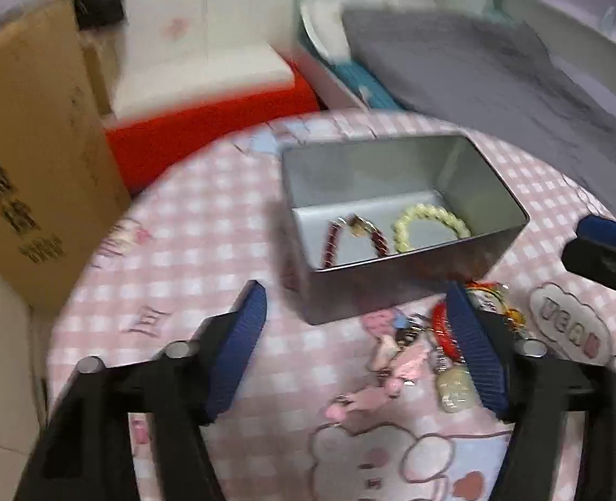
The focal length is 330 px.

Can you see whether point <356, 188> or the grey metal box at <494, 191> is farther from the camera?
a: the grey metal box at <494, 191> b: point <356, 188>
b

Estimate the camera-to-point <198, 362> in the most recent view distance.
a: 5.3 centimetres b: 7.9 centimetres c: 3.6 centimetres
b

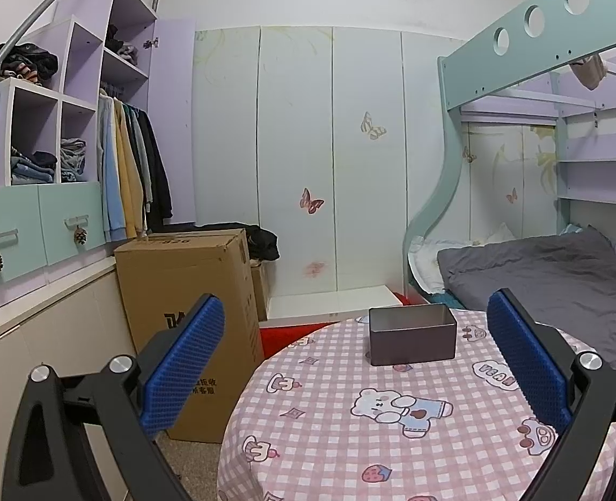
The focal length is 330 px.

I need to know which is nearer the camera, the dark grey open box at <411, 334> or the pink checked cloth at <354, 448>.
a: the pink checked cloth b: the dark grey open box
a

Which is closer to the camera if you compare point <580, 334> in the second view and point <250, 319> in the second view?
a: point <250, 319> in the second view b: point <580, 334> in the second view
b

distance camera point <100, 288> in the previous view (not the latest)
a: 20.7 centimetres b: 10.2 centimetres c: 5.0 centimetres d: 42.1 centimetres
a

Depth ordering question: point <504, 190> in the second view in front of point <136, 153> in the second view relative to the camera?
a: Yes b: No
b

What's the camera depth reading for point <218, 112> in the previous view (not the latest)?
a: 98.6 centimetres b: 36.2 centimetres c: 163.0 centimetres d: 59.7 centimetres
a

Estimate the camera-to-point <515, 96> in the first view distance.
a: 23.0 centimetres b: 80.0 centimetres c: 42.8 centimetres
b

